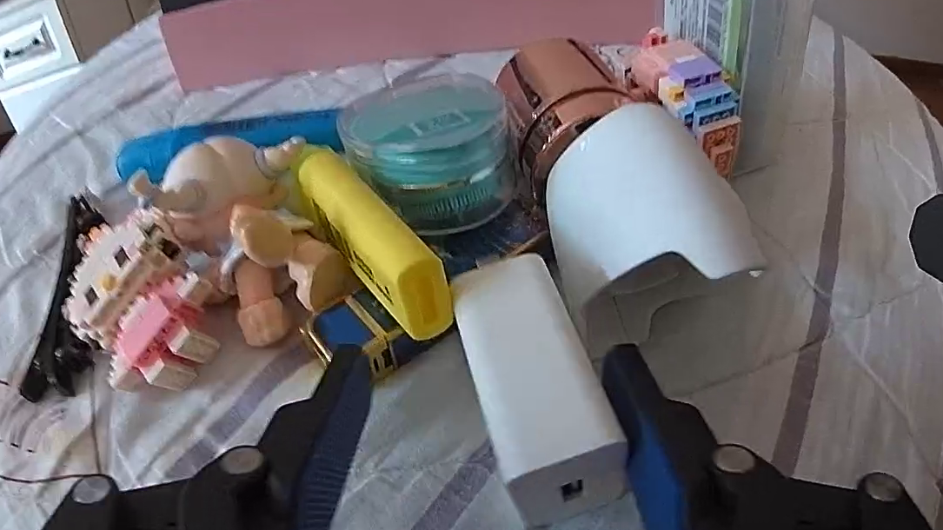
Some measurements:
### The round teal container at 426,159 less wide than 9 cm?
Yes.

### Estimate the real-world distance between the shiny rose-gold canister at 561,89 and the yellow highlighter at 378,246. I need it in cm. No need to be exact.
8 cm.

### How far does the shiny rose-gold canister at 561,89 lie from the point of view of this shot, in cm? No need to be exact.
17 cm.

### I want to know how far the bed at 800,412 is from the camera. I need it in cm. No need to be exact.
12 cm.

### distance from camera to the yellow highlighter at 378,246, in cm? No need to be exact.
12 cm.

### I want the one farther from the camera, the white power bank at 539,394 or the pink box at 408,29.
The pink box.

